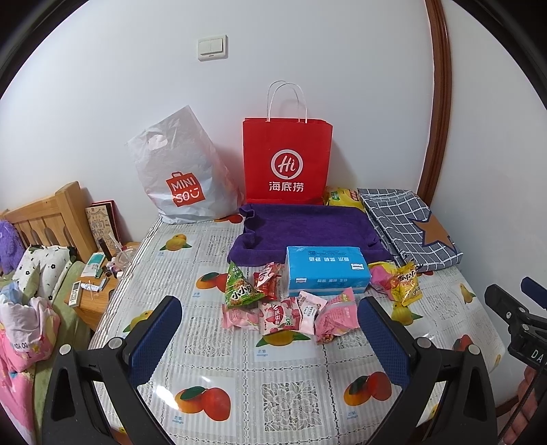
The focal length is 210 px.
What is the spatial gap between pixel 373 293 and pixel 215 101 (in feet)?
2.15

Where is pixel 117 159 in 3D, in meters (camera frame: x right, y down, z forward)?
(-0.562, -0.288, 0.584)

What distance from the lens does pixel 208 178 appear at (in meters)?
0.50

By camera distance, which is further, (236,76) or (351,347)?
(236,76)

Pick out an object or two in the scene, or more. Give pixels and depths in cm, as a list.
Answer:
- blue tissue box [327, 275]: 35.3 cm
- green packet [239, 286]: 34.2 cm
- white plastic bag [183, 178]: 48.8 cm
- purple towel [308, 231]: 54.8 cm
- nightstand [94, 291]: 53.7 cm
- checked grey cloth [410, 228]: 53.2 cm

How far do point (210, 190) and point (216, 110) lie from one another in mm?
262

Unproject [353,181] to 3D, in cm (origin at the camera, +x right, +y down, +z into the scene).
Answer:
(29.5, -19.8, 68.6)

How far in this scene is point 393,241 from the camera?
17.82 inches

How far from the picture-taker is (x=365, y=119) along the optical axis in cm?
55.6

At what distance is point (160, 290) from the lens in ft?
1.25

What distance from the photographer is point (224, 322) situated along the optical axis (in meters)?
0.31

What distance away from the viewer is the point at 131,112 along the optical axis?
494 millimetres

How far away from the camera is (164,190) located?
51.1 cm

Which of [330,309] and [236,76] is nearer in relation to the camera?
[330,309]

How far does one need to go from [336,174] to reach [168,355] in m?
0.69

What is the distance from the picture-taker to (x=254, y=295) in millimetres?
349

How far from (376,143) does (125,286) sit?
0.84 metres

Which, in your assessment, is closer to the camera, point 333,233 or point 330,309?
point 330,309
